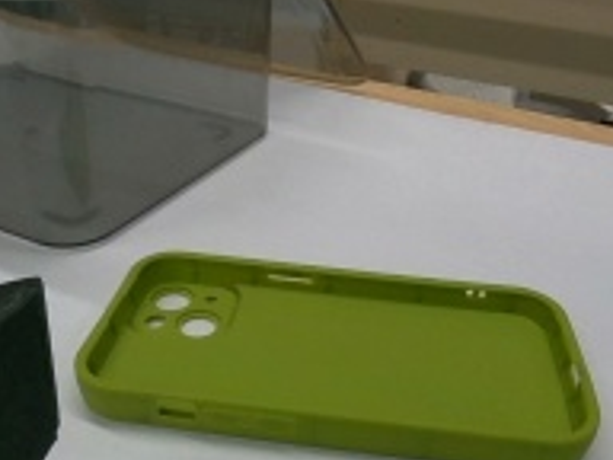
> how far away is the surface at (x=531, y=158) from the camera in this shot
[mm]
About 379 mm.
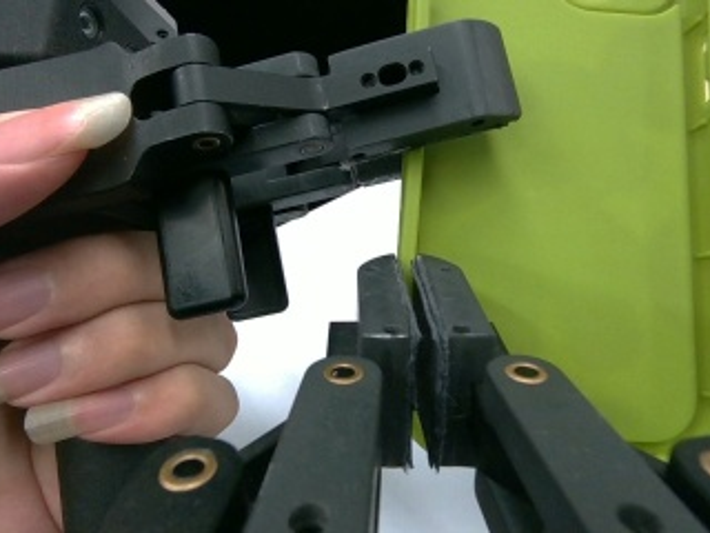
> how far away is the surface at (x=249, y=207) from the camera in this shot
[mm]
About 126 mm.
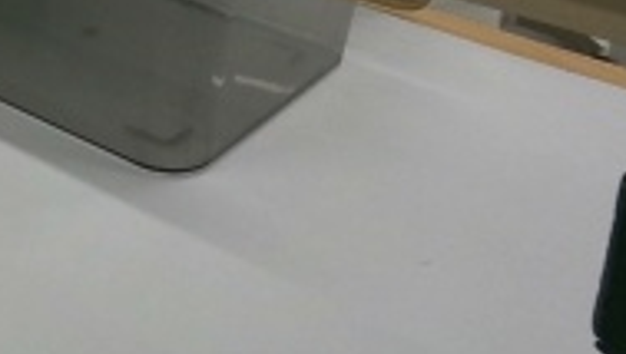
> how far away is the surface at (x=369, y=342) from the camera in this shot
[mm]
About 220 mm.
